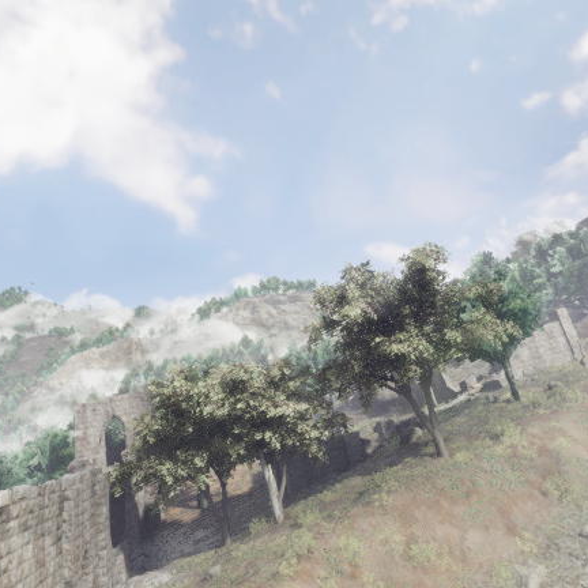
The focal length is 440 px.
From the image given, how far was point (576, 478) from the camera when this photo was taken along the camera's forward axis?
72.9ft

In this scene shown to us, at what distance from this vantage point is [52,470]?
46730mm

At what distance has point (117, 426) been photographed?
57523 millimetres

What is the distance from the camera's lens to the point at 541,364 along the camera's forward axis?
4114 centimetres

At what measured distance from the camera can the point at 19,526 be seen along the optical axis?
14372 mm

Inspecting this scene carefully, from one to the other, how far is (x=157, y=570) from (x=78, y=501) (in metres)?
11.7

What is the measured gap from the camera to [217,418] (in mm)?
24723

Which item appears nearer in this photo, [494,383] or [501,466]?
[501,466]

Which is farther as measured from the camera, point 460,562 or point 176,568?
point 176,568

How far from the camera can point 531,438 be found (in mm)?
24672

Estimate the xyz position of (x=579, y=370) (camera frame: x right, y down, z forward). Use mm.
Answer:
(22478, 5913, 34418)

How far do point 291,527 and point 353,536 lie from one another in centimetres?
490

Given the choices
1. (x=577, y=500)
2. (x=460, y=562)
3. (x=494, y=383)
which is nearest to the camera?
(x=460, y=562)

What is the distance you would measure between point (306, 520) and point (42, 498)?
41.9ft

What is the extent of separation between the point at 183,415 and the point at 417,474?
13100mm

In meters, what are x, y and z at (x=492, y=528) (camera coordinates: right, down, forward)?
(8.73, 10.13, 20.18)

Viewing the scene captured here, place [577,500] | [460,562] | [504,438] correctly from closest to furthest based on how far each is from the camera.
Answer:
[460,562]
[577,500]
[504,438]

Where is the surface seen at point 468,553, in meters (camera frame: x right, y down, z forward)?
(7.32, 10.62, 19.32)

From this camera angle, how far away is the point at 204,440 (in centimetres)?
2794

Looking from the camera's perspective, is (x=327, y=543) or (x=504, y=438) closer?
(x=327, y=543)

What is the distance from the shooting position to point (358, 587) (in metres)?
18.0

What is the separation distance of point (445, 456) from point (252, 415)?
35.6 feet

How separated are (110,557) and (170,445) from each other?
20.6 ft
